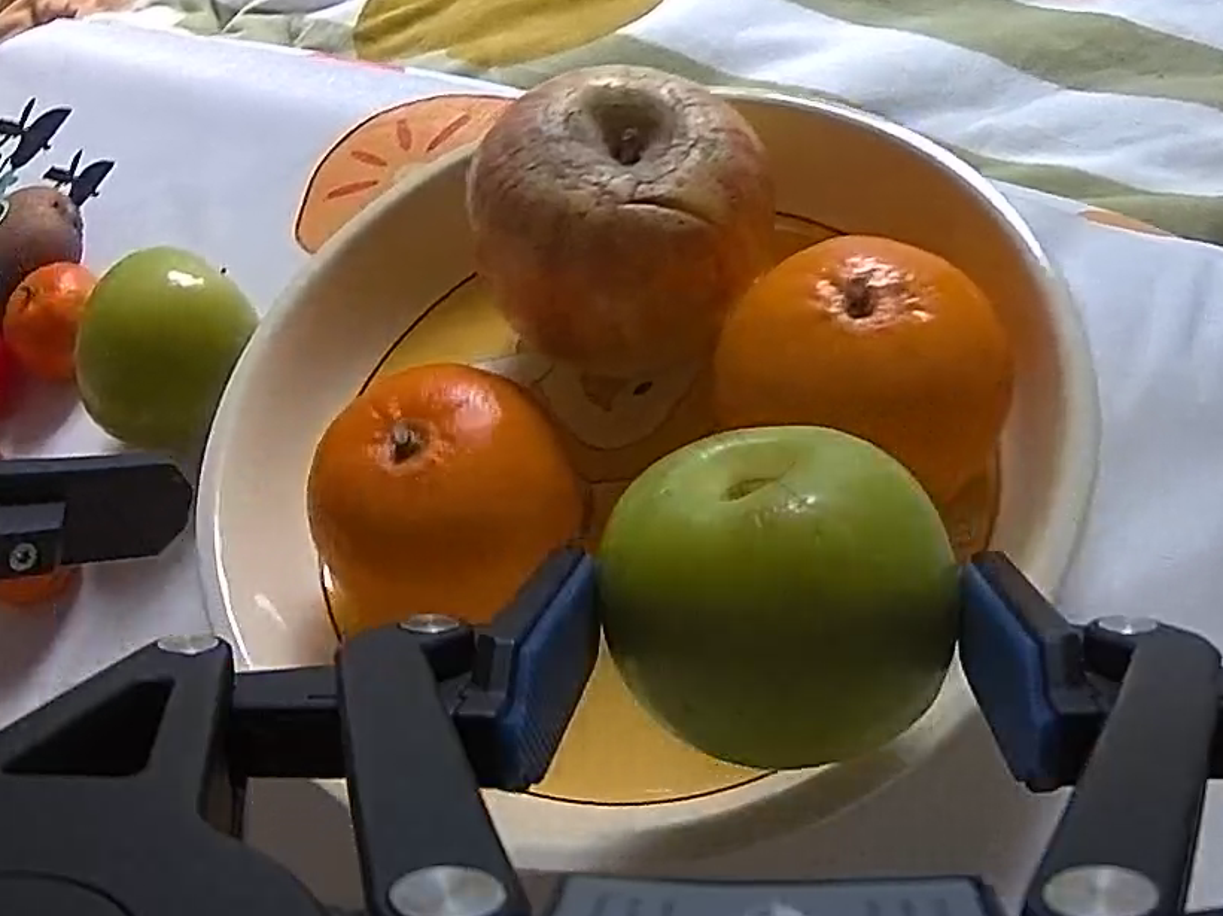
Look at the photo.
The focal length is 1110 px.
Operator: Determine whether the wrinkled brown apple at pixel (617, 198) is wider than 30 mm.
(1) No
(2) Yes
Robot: (2)
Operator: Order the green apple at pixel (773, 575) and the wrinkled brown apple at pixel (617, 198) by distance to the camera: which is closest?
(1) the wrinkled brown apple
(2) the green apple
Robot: (2)
